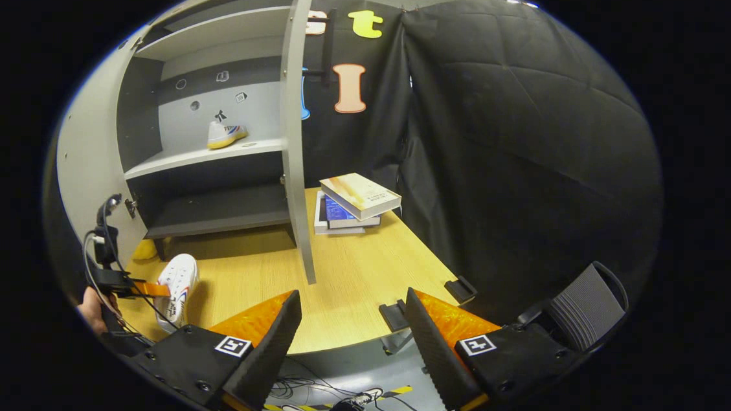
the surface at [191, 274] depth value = 29.9 centimetres
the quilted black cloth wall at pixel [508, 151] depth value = 56.1 centimetres
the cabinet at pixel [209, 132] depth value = 35.1 centimetres
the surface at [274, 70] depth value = 49.5 centimetres
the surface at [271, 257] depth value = 51.7 centimetres
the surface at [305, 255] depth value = 27.8 centimetres
